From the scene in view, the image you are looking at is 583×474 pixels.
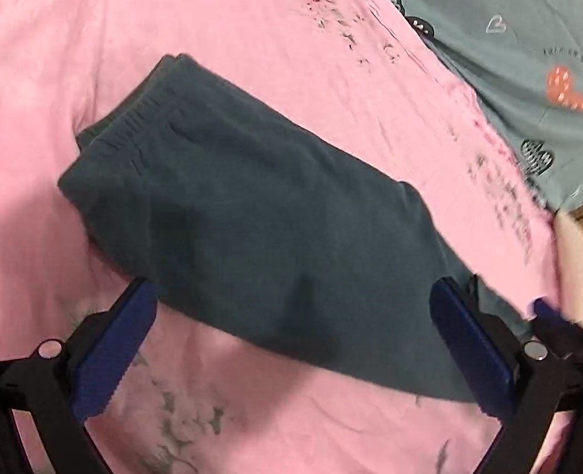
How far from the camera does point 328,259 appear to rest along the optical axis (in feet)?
0.72

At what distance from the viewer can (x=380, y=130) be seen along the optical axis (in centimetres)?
35.4

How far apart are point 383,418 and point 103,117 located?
0.827 ft

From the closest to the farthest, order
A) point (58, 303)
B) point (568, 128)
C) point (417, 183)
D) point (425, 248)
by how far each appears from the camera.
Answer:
point (58, 303) < point (425, 248) < point (417, 183) < point (568, 128)

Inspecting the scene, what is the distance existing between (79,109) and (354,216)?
19.8cm

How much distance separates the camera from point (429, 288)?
0.29m

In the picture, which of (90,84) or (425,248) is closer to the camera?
(90,84)

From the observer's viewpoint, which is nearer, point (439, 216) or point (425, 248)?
point (425, 248)

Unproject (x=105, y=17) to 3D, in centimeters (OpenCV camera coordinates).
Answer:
(-13.0, -14.5, 17.0)

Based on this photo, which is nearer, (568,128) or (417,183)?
(417,183)

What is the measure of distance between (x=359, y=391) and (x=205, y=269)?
0.12 m

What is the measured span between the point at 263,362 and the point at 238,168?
110 mm

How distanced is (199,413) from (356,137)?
273mm

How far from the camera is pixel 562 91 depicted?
58.1 centimetres

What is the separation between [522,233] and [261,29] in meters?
0.70

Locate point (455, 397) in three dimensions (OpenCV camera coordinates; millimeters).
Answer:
(146, 152, 258)

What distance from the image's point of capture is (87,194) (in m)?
0.13

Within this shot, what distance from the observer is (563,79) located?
561 mm

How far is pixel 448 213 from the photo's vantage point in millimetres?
393

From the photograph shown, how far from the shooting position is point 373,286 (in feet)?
0.78

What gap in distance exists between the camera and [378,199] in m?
0.28

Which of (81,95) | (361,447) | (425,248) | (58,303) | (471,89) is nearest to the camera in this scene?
(58,303)

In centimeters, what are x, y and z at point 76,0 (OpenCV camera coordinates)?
(-15.5, -15.9, 15.9)
